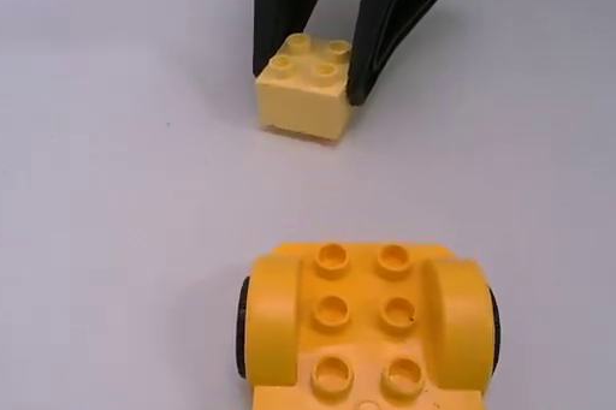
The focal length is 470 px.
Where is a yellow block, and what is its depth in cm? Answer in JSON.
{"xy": [302, 83], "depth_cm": 17.0}
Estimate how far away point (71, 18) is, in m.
0.243
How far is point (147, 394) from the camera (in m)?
0.126
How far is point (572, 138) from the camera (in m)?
0.185
